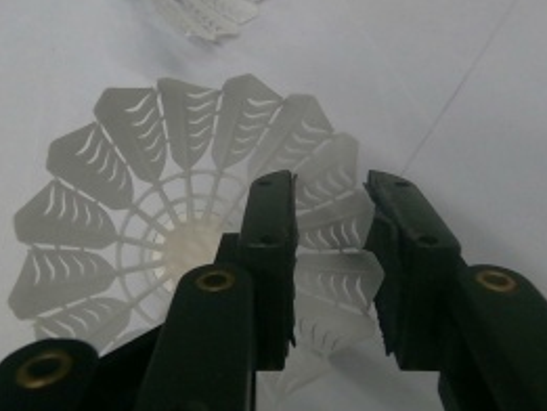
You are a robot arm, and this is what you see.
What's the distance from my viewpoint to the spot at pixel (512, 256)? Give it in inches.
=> 5.3 inches
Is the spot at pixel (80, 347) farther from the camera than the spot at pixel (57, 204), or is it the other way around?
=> The spot at pixel (57, 204)
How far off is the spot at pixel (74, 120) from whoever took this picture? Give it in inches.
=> 7.3 inches
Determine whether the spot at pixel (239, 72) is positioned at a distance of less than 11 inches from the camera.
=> Yes
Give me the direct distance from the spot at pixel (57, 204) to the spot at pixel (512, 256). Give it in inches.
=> 5.2 inches
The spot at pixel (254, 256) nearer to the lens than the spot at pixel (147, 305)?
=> Yes
